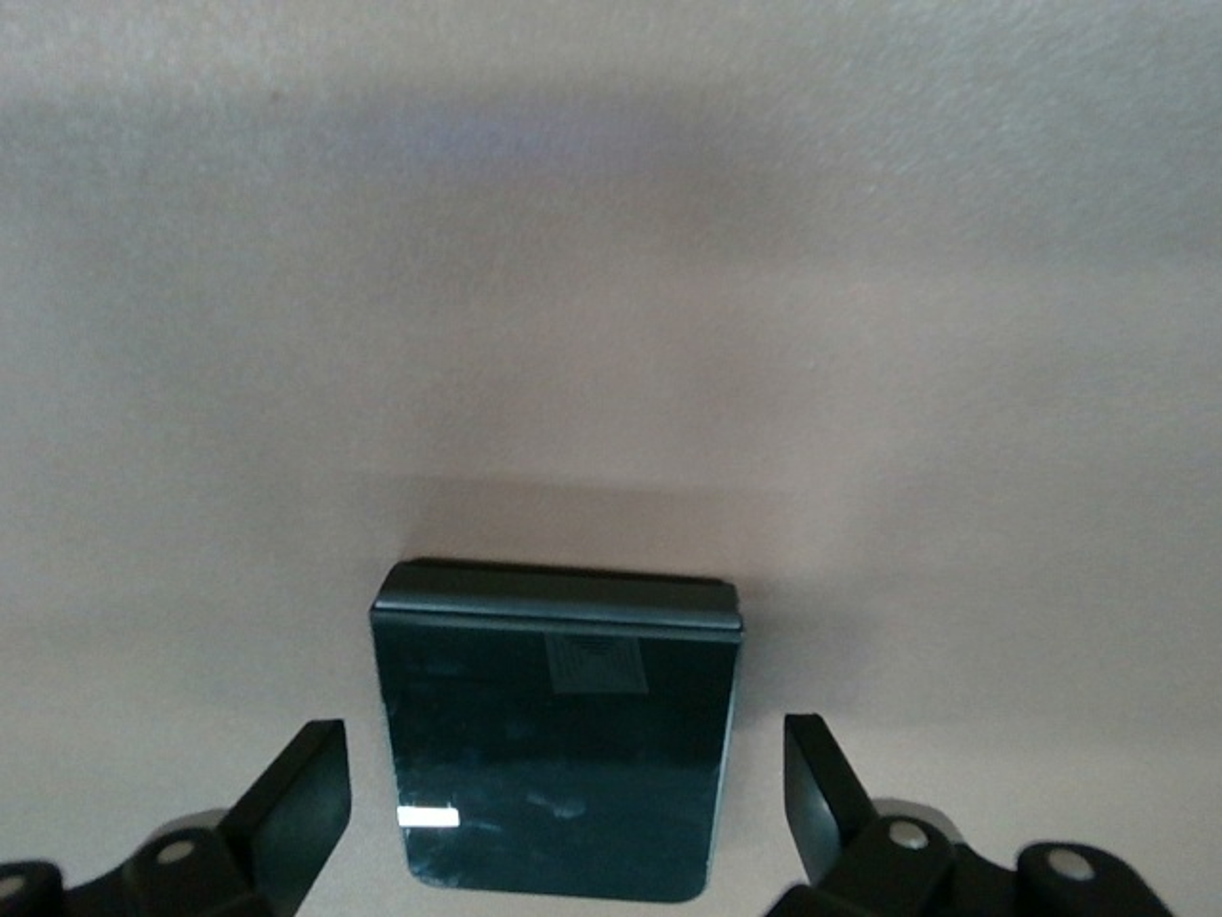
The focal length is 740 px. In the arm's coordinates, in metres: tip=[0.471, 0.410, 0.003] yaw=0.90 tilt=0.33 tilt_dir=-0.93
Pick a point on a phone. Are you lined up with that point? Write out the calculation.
Phone: at (558, 755)
Where the gripper would land: (567, 730)
Error right in the image ≈ 0.000 m
Error up in the image ≈ 0.005 m (measured parallel to the ground, though from here the point appears below the landing spot)
Image right, in the arm's axes = (cos(yaw), sin(yaw)) = (cos(0.90), sin(0.90)) = (0.622, 0.783)
Image up, in the arm's axes = (-sin(yaw), cos(yaw)) = (-0.783, 0.622)
Move = error right × image right + error up × image up = 0.000 × (0.622, 0.783) + 0.005 × (-0.783, 0.622) = (-0.004, 0.003) m
Target = tip + move = (0.471, 0.410) + (-0.004, 0.003) = (0.467, 0.413) m
Distance to move = √((-0.004)² + 0.003²) = 0.005 m
Lined up (within 0.02 m)? 0.005 < 0.02, so yes
